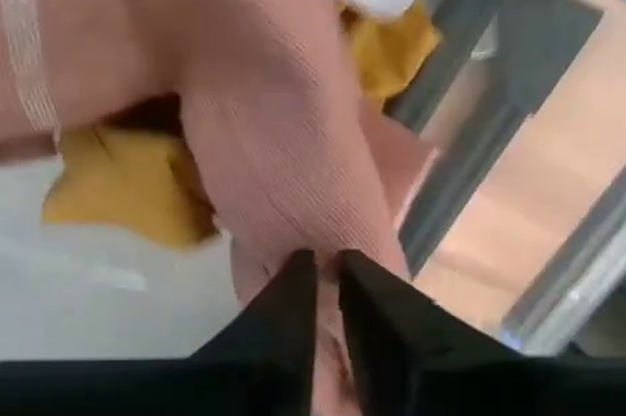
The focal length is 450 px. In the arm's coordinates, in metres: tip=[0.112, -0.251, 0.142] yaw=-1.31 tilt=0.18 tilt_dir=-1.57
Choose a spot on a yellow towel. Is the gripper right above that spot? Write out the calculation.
Yellow towel: at (128, 184)
Going straight down, the gripper lands at: (261, 118)
Gap right in the image ≈ -0.052 m
Gap up in the image ≈ 0.010 m (measured parallel to the ground, though from here the point appears below the landing spot)
Image right, in the arm's axes = (cos(yaw), sin(yaw)) = (cos(-1.31), sin(-1.31)) = (0.258, -0.966)
Image up, in the arm's axes = (-sin(yaw), cos(yaw)) = (0.966, 0.258)
Move = gap right × image right + gap up × image up = -0.052 × (0.258, -0.966) + 0.010 × (0.966, 0.258) = (-0.004, 0.053) m
New position = tip + move = (0.112, -0.251) + (-0.004, 0.053) = (0.108, -0.198) m
Distance to move = √((-0.004)² + 0.053²) = 0.053 m
Lined up (within 0.02 m)? 0.053 ≥ 0.02, so no
